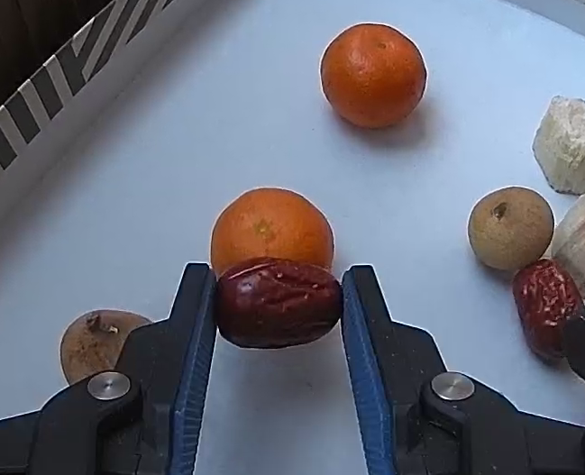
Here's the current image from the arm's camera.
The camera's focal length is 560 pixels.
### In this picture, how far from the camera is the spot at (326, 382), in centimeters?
roughly 14.2 cm

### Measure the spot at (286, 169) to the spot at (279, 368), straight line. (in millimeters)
roughly 62 mm

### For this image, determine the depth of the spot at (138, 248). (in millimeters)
roughly 157 mm

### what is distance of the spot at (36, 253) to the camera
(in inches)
roughly 6.0 in

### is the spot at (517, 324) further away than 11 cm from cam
yes

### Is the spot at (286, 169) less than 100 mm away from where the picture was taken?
no

